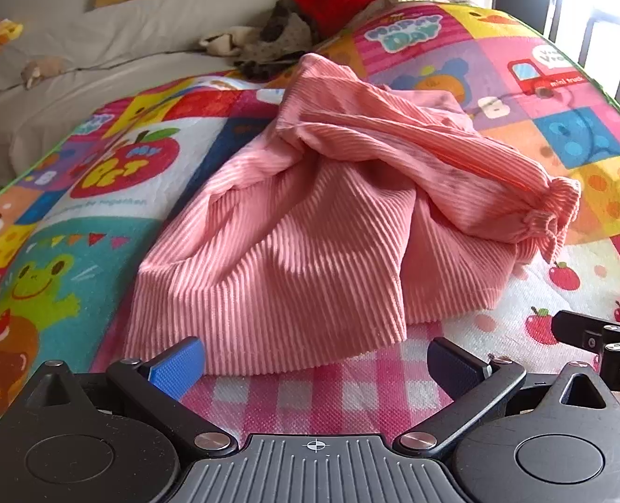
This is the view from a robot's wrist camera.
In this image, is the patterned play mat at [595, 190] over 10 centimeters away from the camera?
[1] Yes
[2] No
1
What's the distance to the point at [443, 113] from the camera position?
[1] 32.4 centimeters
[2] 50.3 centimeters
1
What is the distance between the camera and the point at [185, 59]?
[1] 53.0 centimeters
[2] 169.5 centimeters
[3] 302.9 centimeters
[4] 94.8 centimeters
4
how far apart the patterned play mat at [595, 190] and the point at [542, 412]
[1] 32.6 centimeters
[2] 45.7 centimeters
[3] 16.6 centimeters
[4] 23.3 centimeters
1
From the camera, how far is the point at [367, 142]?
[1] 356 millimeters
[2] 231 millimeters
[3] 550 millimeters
2
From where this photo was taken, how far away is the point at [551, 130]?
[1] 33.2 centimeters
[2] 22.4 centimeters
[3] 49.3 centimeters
1
